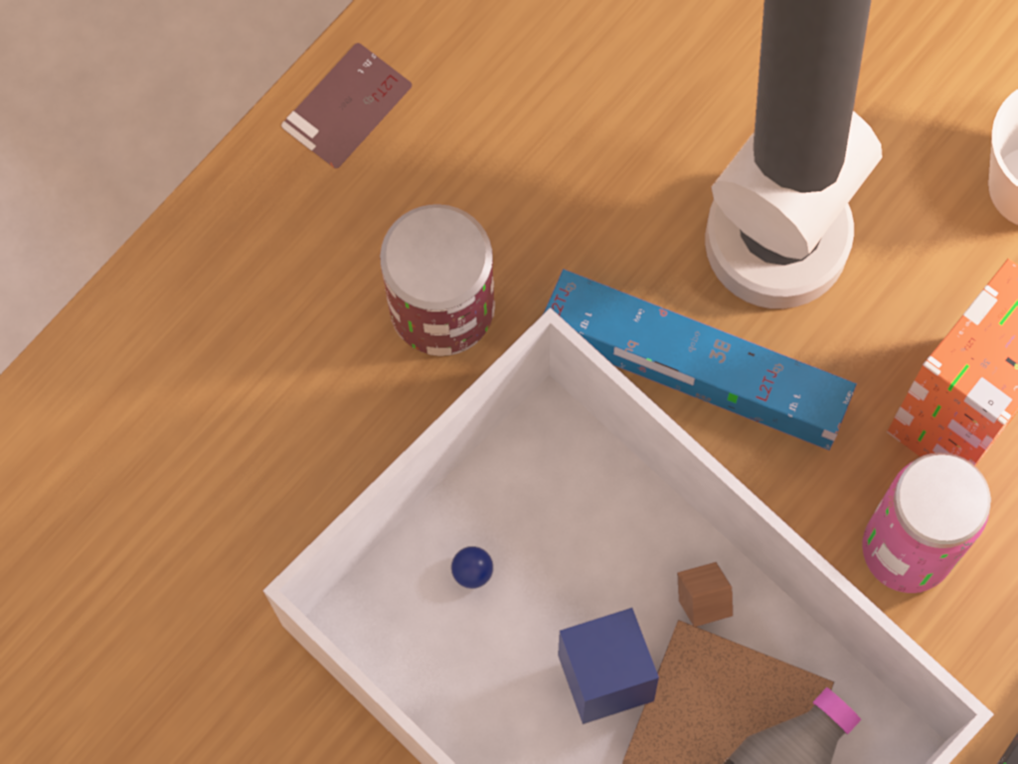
The card at pixel column 347, row 105 sits 1.7 meters from the camera.
Measured in 3D, the distance from the ball at pixel column 472, row 567 to the box at pixel column 967, row 379 is 0.4 meters.
The camera sees the ball at pixel column 472, row 567 at a depth of 1.6 meters.
In the real scene, the card at pixel column 347, row 105 and the can at pixel column 438, row 279 are separated by 0.2 meters, point to point.
Depth comparison of the spot at column 795, row 403 and the spot at column 123, row 204: the farther is the spot at column 123, row 204.
The distance between the lens and the box at pixel column 967, row 379 is 1.5 meters.
From where the picture was taken, the can at pixel column 438, row 279 is about 1.5 meters away.
The spot at column 888, row 100 has a depth from the camera of 1.7 meters.
